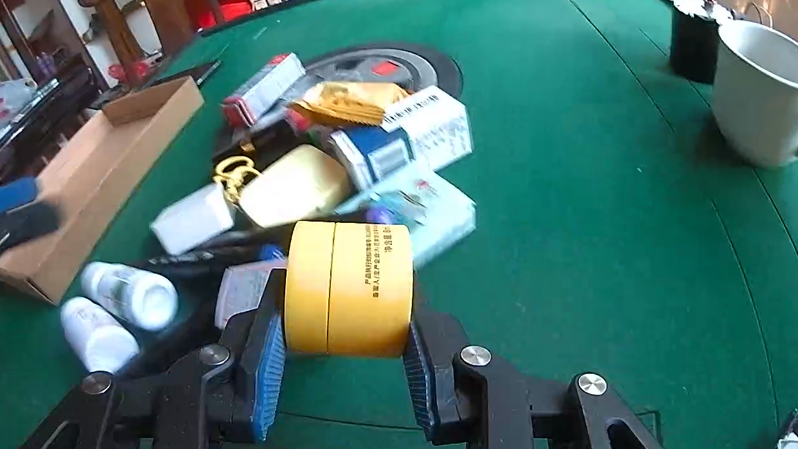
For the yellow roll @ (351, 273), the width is 3.1 centimetres.
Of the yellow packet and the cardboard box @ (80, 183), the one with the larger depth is the cardboard box.
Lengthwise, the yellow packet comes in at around 6.6 centimetres.
